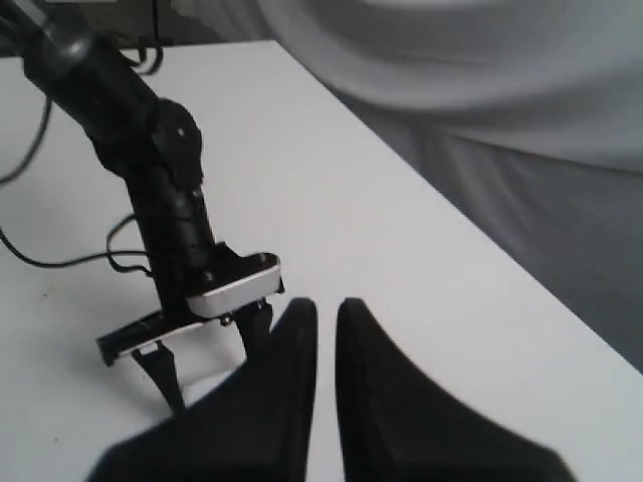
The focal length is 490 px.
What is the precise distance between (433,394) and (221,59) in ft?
3.587

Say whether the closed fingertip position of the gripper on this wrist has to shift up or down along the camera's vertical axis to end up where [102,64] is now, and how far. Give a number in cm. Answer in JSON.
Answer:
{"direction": "up", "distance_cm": 14.1}

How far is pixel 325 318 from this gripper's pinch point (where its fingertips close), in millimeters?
462

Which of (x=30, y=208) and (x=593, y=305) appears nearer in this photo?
(x=30, y=208)

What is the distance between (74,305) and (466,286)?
47.6 cm

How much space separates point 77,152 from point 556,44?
0.965 meters

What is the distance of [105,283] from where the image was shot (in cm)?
56.4

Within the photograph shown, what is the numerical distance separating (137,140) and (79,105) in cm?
4.4

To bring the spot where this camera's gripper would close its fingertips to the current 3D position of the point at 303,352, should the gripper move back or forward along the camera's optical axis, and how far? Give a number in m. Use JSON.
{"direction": "back", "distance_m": 0.031}

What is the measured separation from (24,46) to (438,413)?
35.6 cm

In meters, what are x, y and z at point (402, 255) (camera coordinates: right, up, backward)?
(0.114, -0.049, -0.688)

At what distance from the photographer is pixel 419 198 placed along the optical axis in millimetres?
804

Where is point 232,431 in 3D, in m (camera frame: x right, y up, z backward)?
(-0.011, -0.026, -0.061)

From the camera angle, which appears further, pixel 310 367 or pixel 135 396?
pixel 135 396

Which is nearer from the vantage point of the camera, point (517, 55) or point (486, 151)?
point (517, 55)

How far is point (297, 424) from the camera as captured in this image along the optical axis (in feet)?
0.214

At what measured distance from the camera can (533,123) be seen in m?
1.180

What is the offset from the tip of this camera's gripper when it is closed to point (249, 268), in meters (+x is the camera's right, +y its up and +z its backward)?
(-0.062, -0.007, -0.303)

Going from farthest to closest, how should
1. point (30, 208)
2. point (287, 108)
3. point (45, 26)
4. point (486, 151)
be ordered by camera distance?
1. point (486, 151)
2. point (287, 108)
3. point (30, 208)
4. point (45, 26)

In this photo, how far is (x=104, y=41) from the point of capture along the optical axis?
13.74 inches

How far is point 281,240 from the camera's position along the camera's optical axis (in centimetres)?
66.5

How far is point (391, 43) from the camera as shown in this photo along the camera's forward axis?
55.38 inches

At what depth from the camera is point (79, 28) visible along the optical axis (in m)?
0.334

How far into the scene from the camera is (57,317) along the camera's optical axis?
520 millimetres

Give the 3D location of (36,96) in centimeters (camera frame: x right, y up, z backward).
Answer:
(-47.0, 20.5, -82.7)

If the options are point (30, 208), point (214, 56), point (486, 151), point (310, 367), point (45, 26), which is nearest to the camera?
point (310, 367)

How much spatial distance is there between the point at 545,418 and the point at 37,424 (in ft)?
1.623
